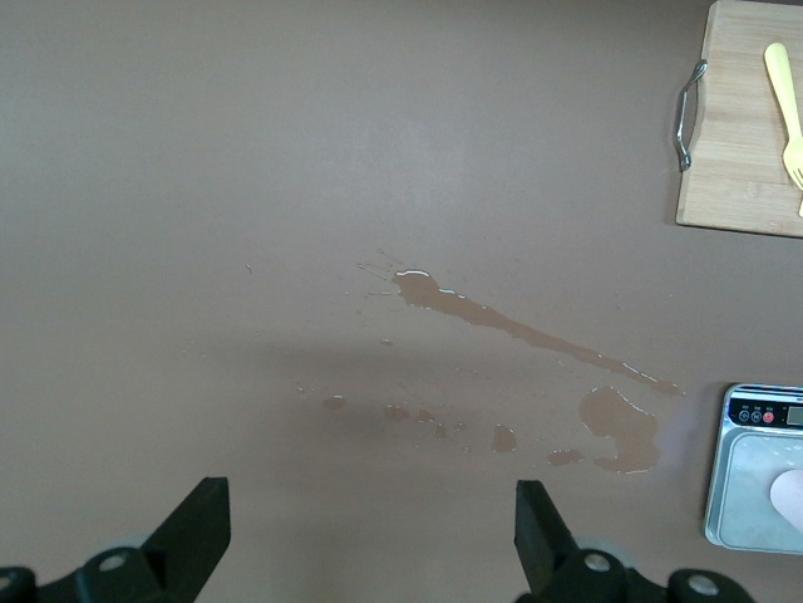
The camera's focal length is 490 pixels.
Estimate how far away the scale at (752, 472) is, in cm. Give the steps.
True size: about 19.7 cm
Opposite edges: (753, 385), (753, 550)
Apparent size = 550 - 385 = 165 px
Distance = focal length * true size / apparent size = 490 * 19.7 / 165 = 58.5 cm
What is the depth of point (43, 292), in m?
0.561
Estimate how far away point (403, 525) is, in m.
0.602
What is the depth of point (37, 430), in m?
0.583
